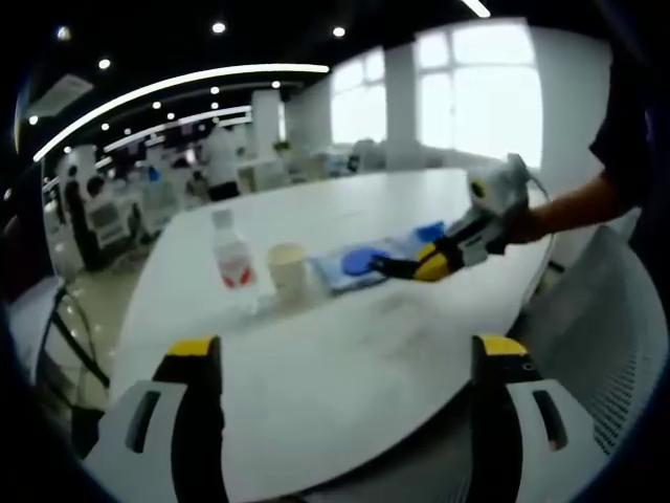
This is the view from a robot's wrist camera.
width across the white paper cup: 0.05 m
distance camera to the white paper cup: 0.35 m
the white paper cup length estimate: 0.10 m
